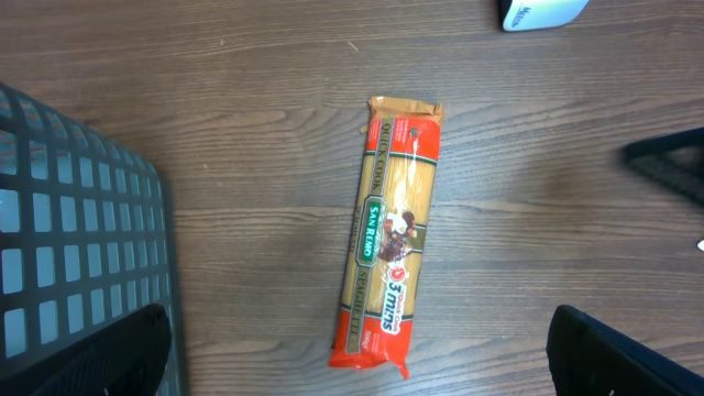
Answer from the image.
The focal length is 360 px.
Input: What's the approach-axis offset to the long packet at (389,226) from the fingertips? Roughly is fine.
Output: Roughly 28 centimeters.
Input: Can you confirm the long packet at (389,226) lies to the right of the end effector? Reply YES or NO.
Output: YES.
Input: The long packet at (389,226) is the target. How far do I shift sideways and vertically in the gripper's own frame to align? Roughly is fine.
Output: Right: 4 centimeters; down: 13 centimeters.
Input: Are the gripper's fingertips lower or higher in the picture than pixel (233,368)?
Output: Higher.
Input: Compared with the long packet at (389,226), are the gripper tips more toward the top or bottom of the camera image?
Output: Bottom.
